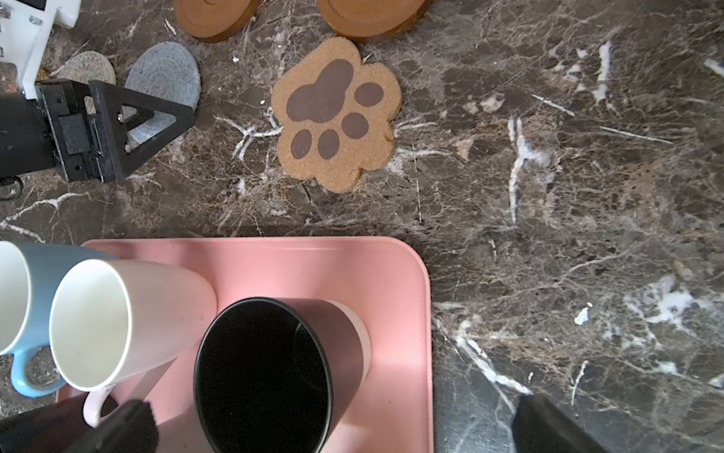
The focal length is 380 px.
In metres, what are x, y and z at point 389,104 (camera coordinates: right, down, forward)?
(0.021, -0.092, 0.299)

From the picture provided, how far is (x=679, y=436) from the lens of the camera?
0.778 ft

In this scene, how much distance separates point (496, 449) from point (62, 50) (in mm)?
613

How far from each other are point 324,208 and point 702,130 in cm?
25.3

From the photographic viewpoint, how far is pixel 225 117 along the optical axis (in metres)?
0.356

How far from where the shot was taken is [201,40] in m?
0.369

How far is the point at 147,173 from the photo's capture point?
38.2cm

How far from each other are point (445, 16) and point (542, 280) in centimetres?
19.9

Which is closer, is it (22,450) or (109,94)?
(109,94)

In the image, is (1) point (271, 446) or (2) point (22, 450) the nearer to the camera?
(1) point (271, 446)

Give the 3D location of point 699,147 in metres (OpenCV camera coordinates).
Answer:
(0.204, -0.046, 0.243)

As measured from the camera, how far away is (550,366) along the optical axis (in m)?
0.259

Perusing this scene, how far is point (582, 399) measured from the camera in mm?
252

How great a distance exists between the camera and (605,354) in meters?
0.251

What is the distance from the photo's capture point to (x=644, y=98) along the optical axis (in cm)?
25.3

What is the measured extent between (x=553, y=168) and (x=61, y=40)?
58.0cm

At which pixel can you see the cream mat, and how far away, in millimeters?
(86,67), 417 millimeters
